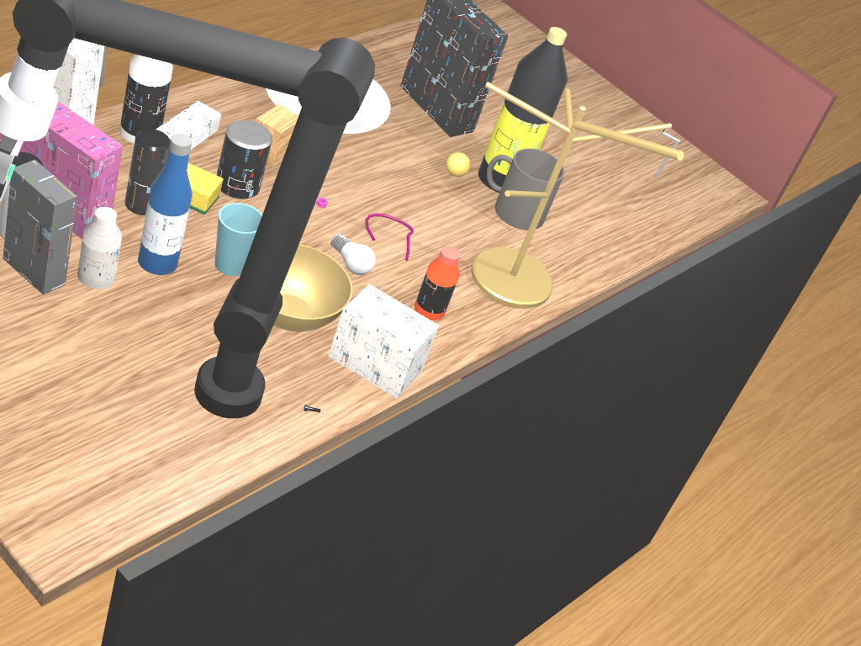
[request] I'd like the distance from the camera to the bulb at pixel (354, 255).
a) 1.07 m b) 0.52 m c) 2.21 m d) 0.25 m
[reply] c)
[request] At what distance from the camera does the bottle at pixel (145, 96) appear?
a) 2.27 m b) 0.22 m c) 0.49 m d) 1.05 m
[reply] a)
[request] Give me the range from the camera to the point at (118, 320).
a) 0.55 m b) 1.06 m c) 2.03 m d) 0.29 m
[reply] c)
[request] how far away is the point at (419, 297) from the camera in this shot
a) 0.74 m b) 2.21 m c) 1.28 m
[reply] b)
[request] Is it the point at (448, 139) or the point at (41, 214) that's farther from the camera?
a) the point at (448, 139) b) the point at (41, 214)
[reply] a)
